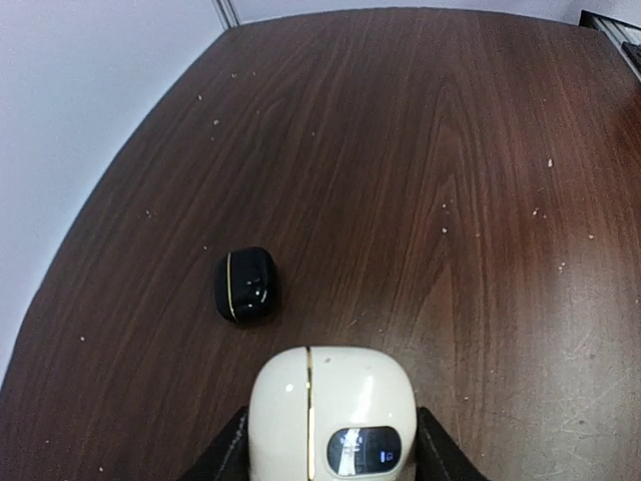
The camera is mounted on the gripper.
Along the camera's viewing axis, pixel (393, 174) is 27.0 cm out.
The picture puts pixel (222, 86) at a depth of 41.7 cm.
Measured in 3D, the distance from pixel (393, 174) to pixel (427, 192) is 3.4 cm.
From pixel (222, 86) to pixel (208, 365) it is 37.3 cm.
Checking pixel (168, 16) against pixel (427, 192), the one with less depth is pixel (427, 192).
The distance from the camera to pixel (601, 204) is 21.3 cm.
